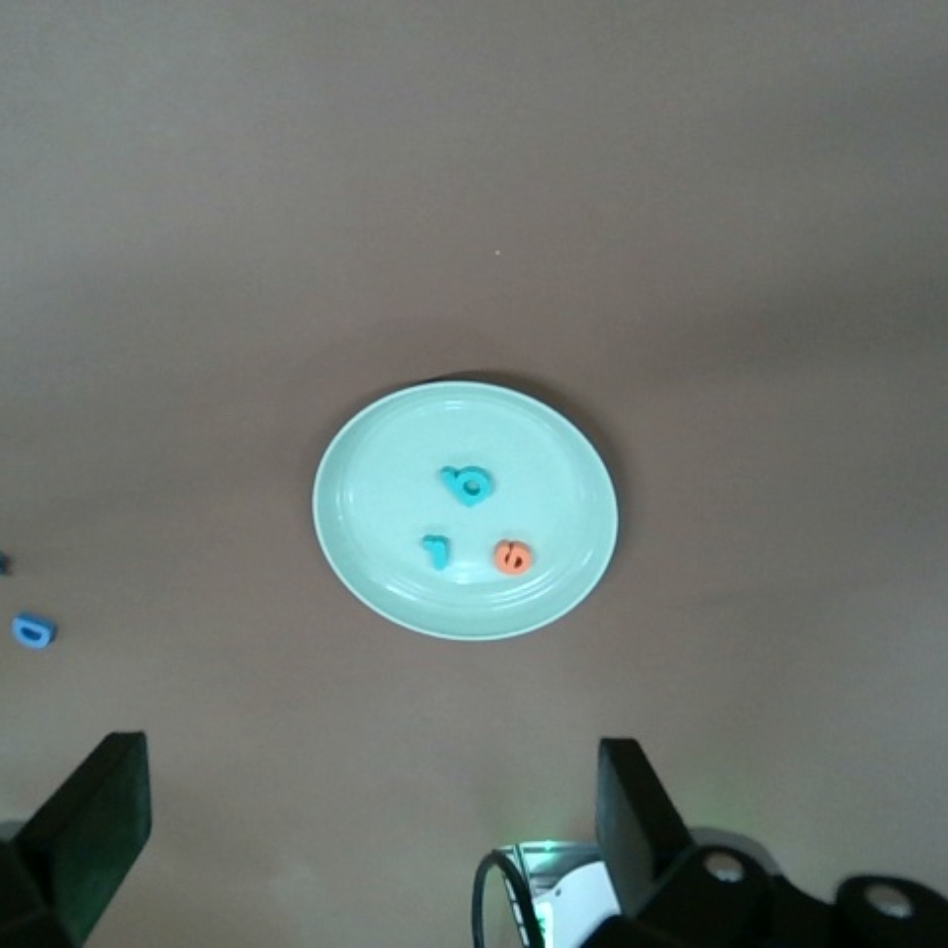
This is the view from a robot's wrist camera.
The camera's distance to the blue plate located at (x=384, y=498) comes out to 0.520 meters.
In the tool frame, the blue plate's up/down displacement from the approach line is 0.004 meters up.
